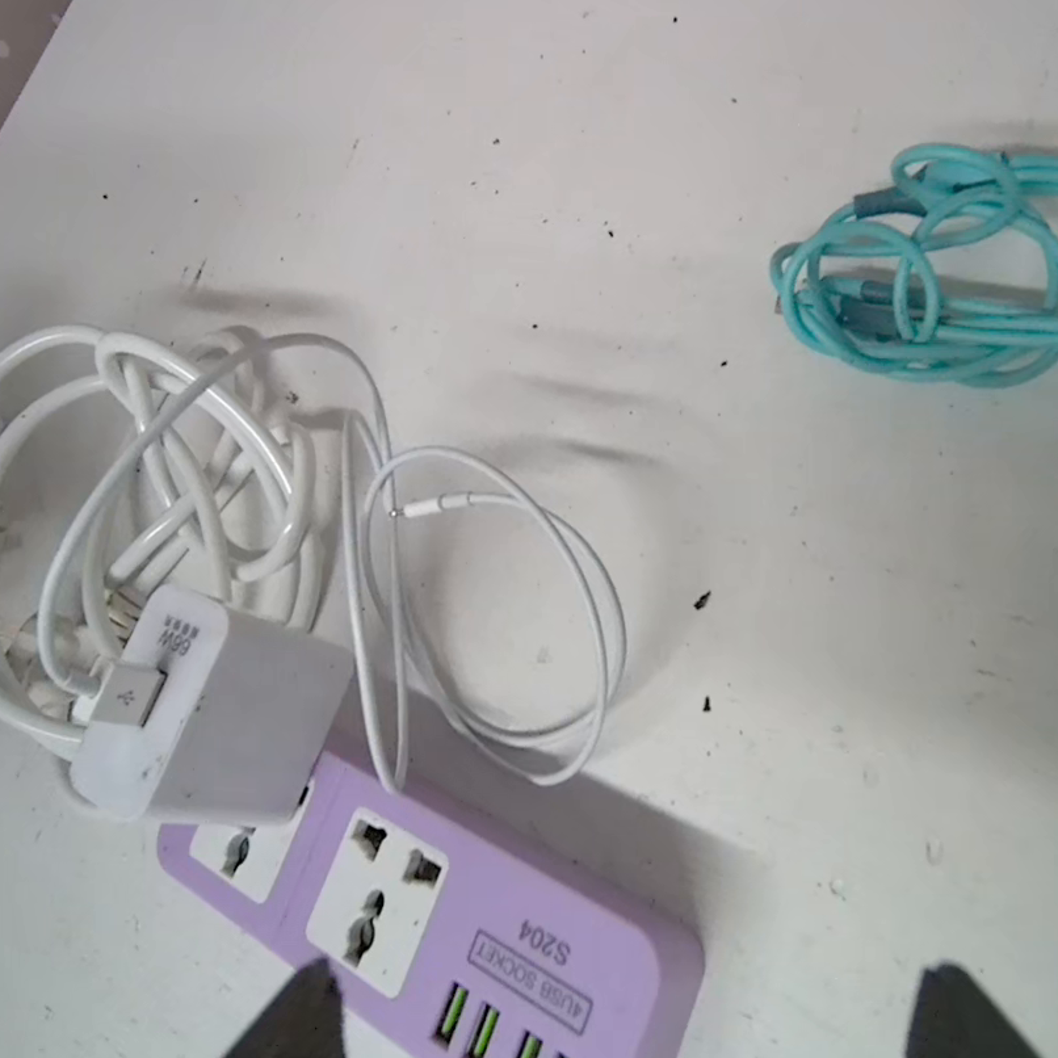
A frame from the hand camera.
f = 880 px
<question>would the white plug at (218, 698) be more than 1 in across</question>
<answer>Yes.</answer>
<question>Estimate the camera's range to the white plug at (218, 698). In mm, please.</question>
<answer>212 mm.</answer>
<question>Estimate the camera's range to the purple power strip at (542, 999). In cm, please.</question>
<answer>20.3 cm.</answer>
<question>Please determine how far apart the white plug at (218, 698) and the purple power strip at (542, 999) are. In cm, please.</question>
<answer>10.1 cm.</answer>
